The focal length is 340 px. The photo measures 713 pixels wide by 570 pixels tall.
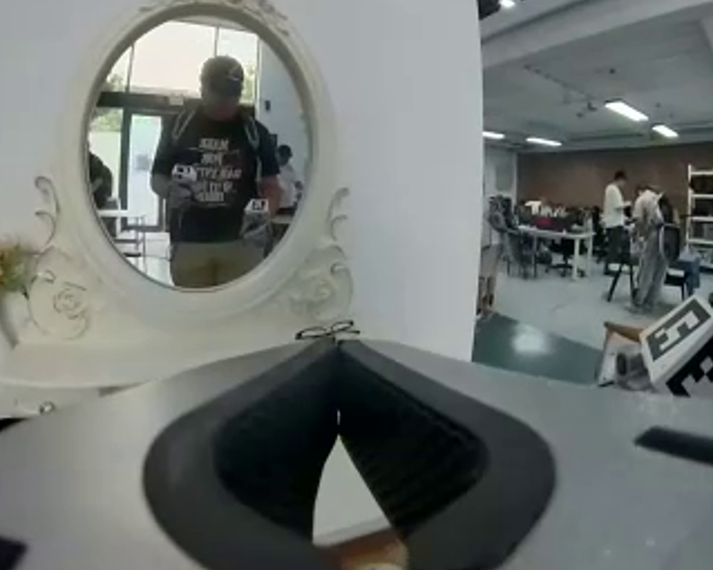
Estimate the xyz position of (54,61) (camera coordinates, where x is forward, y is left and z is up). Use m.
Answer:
(0.362, 0.531, 0.349)

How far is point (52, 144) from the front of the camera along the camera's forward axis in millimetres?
413

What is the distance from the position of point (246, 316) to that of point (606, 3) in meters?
3.499

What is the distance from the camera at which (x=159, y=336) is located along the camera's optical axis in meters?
0.619

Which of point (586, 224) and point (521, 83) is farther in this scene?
point (586, 224)

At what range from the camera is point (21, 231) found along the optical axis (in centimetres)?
43.1

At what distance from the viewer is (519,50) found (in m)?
2.699

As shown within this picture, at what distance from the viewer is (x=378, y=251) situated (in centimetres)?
81.9

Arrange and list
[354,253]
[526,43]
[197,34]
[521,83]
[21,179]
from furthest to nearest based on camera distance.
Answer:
1. [521,83]
2. [526,43]
3. [354,253]
4. [197,34]
5. [21,179]

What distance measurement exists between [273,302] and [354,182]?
12.59 inches

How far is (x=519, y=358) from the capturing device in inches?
104.07

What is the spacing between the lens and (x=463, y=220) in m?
0.974

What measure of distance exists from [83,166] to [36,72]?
0.640 ft

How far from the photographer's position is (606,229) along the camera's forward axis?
498.0 cm

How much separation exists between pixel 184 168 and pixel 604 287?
5711 millimetres

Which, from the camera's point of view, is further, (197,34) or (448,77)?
(448,77)

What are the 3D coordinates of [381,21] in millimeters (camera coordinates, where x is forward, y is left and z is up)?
(656, -74, 637)
